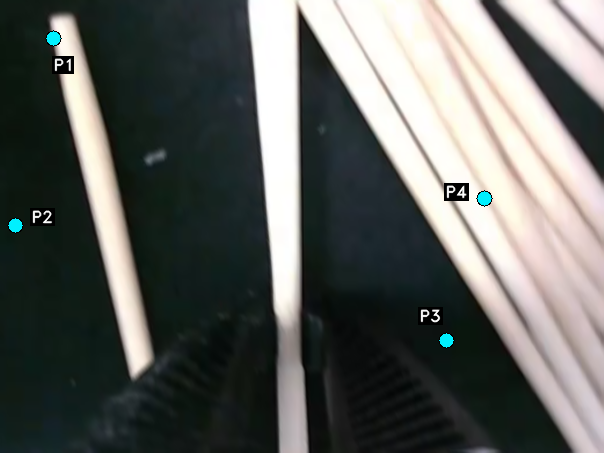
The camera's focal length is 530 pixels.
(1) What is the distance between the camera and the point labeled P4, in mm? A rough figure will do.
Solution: About 104mm
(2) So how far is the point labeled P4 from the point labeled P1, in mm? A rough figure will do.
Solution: About 87mm
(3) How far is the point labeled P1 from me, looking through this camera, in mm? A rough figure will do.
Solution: About 99mm
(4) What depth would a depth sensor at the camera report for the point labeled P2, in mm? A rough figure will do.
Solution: About 114mm
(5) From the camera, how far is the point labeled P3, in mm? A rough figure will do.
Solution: About 119mm
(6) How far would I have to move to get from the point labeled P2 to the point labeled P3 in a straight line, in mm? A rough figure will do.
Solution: About 98mm
